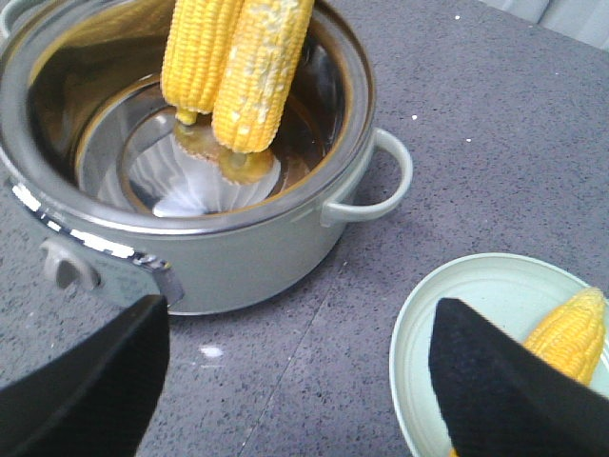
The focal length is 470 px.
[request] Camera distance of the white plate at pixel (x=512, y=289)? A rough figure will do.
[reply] 379 millimetres
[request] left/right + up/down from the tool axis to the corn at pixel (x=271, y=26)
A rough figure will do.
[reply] left 19 millimetres, then up 73 millimetres
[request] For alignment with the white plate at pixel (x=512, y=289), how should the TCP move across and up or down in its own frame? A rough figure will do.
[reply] right 167 millimetres, then down 122 millimetres
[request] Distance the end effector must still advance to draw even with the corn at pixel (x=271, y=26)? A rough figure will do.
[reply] 234 millimetres
